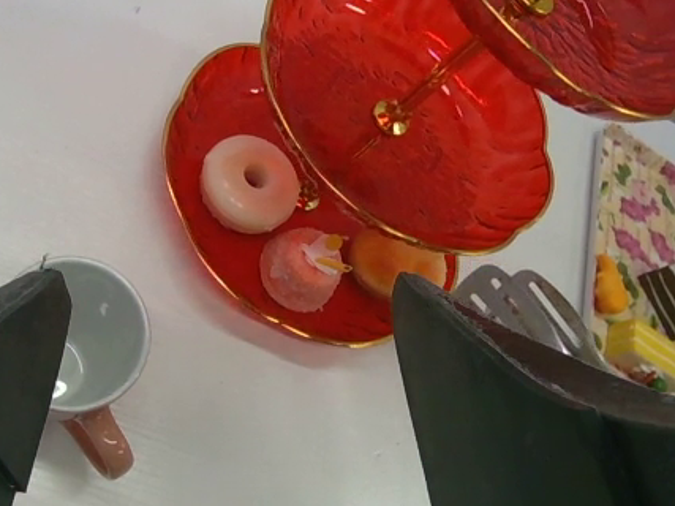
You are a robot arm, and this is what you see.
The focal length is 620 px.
<question>Suppose the cup is pushed on its right side, camera view. Does it slide toward the orange bun?</question>
<answer>no</answer>
<question>Leave the leftmost of the two items and take the other. Which one gets taken, the orange bun or the pink doughnut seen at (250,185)?</question>
<answer>the orange bun</answer>
<question>Moving your eyes upward from the bottom of the picture, which do you hit first: the cup or the pink doughnut?</question>
<answer>the cup</answer>
<question>To get rid of the cup with a single half-width crop, which side should I cut away, right or left?</question>
<answer>left</answer>
<question>Suppose the wrist-camera picture is spun 180 degrees. Of the pink doughnut or the cup, which ends up closer to the image's top?</question>
<answer>the cup</answer>
